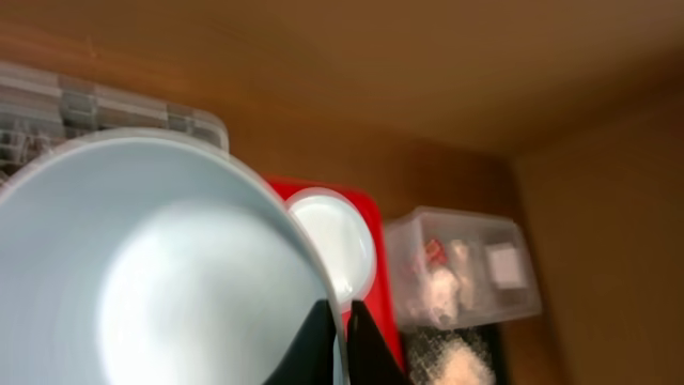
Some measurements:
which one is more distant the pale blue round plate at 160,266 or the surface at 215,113 surface at 215,113
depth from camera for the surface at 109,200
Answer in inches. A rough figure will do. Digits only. 6
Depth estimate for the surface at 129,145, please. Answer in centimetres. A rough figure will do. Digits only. 14
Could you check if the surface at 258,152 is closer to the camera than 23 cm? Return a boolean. false
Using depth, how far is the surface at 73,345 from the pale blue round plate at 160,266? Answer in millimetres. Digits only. 44
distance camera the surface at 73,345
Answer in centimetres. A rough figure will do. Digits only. 14
